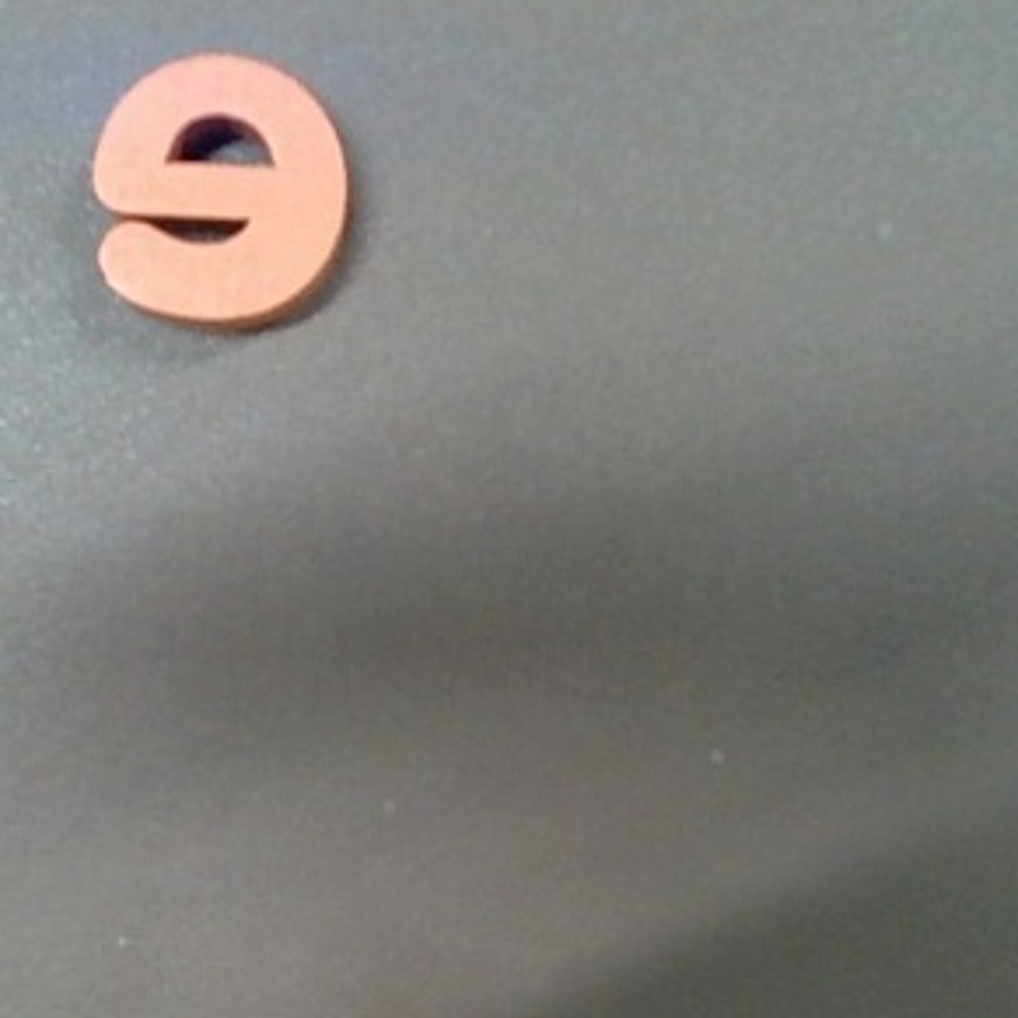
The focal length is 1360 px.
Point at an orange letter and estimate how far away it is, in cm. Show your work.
Pixel: (218, 187)
Endpoints: (222, 54), (222, 327)
Size in pixels = 327 - 54 = 273 px
Real size: about 2.7 cm
Distance = focal length * real size / size in pixels = 1360 * 2.7 / 273 = 13.5 cm
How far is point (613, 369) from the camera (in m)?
0.145
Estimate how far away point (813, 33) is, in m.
0.140
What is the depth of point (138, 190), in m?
0.135
